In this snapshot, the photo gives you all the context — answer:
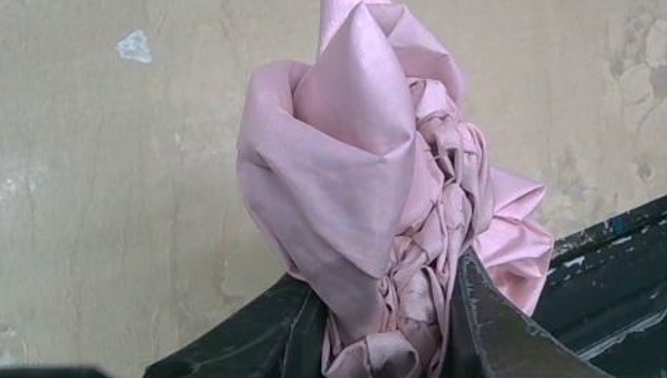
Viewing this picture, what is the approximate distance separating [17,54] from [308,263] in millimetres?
270

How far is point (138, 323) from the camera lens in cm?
32.9

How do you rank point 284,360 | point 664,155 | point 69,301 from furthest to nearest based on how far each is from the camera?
point 664,155, point 69,301, point 284,360

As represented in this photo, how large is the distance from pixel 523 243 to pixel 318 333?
0.122m

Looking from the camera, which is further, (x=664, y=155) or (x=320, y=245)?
(x=664, y=155)

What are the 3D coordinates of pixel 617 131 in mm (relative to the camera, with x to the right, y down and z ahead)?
(211, -42, 424)

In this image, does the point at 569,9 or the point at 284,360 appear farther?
the point at 569,9

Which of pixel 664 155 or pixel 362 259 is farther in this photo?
pixel 664 155

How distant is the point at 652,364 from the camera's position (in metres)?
0.412

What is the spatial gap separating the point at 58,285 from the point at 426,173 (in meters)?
0.258

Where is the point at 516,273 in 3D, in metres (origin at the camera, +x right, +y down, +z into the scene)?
(0.060, 0.028, 0.195)

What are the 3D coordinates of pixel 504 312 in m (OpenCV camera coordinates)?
(0.026, 0.019, 0.089)

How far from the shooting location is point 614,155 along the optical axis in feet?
1.386

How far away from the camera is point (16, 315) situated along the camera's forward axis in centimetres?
31.4

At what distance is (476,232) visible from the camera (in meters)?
0.126

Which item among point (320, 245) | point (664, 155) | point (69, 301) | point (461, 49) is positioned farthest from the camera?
point (664, 155)

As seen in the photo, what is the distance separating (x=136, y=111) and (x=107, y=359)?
12.4 cm

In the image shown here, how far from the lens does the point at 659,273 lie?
425 mm

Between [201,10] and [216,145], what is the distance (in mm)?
75

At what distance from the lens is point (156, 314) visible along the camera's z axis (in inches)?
13.02

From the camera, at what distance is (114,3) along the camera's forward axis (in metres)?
0.329

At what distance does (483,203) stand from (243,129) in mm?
58

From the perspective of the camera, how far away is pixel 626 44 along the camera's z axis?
1.412ft
